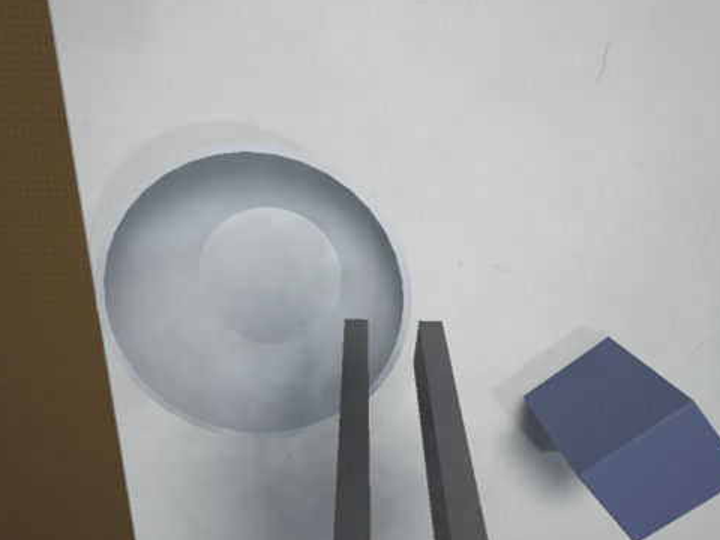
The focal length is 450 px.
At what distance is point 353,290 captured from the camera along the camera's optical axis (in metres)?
0.19

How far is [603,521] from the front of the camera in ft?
0.79

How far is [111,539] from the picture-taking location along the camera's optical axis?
3.655 feet

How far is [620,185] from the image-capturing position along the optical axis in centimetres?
19.0

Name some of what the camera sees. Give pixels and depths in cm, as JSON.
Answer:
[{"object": "block", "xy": [633, 438], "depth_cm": 16.2}]

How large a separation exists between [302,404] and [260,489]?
0.07 m

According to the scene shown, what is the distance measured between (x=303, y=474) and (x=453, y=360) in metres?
0.10

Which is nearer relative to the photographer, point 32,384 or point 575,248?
point 575,248

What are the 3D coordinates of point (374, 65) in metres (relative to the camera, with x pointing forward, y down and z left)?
(0.175, -0.079, -0.005)

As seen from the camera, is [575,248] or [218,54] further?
[575,248]

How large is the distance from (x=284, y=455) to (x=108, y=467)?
1.07 metres

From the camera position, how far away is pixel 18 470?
1052mm

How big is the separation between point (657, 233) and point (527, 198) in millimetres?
60

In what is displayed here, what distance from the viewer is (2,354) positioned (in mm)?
969

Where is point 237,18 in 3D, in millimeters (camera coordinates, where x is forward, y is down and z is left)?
(169, -94, 46)

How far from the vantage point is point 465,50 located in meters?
0.17

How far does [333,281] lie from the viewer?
0.19 m

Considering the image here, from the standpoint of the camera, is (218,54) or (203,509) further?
(203,509)
